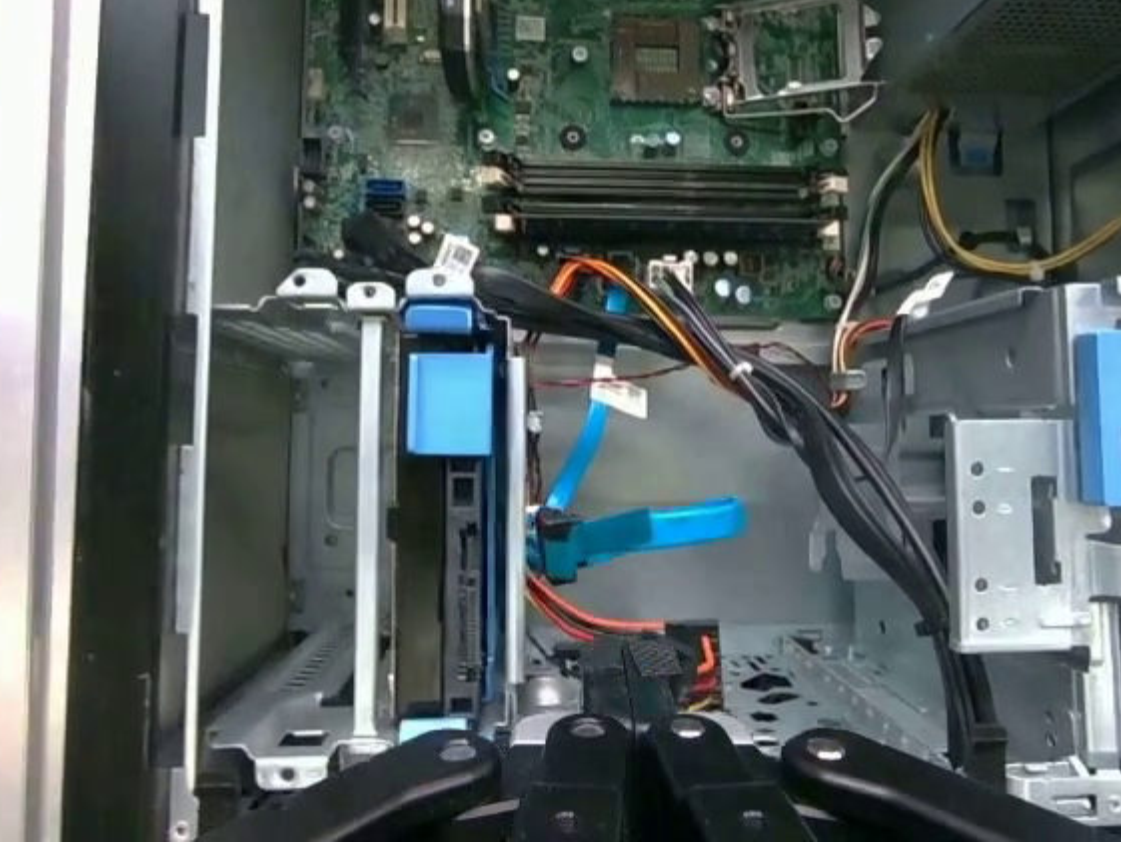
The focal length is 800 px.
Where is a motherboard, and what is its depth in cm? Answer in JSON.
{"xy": [530, 47], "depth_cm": 35.9}
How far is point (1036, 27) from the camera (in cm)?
28.2
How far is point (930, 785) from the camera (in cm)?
10.2
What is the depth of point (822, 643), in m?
0.357
